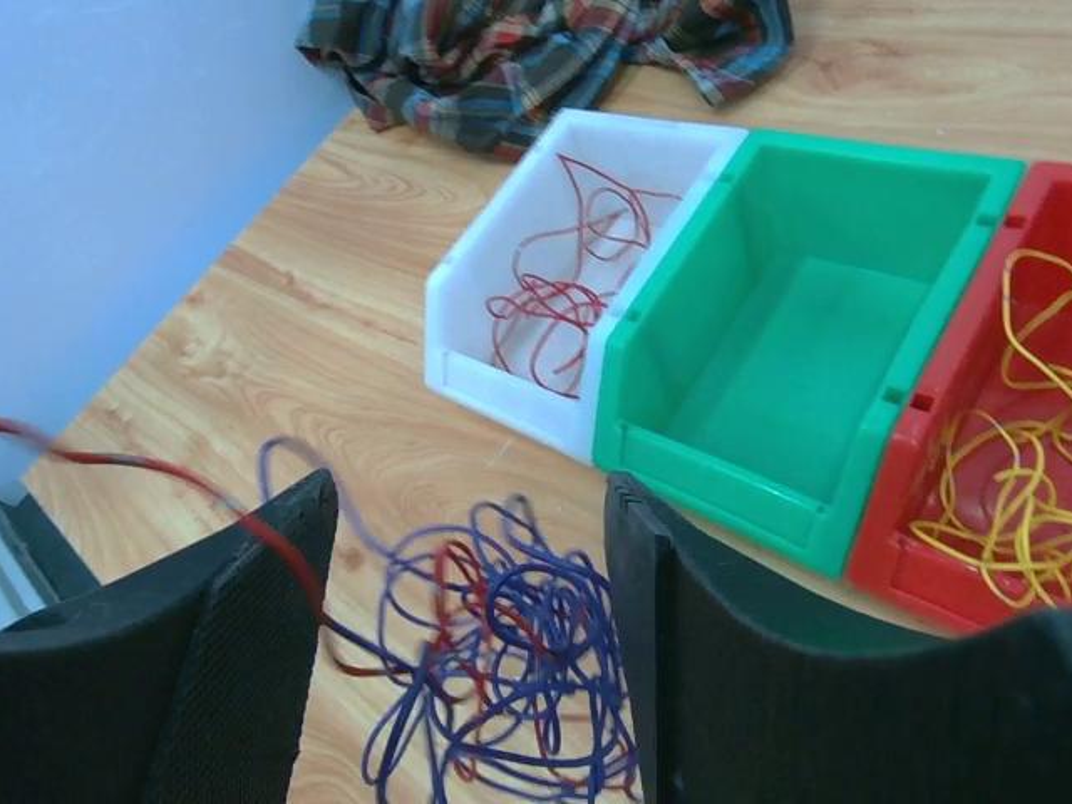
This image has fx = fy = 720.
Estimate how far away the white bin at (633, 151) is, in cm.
40.5
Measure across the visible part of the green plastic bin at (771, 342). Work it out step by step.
Physical span ≈ 11.9 cm
Edges: (669, 252), (922, 368)
Span in the image = √((922 − 669)² + (368 − 252)²) = 278 px
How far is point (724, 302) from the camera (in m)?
0.38
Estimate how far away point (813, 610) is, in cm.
7.9
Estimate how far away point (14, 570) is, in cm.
53.3
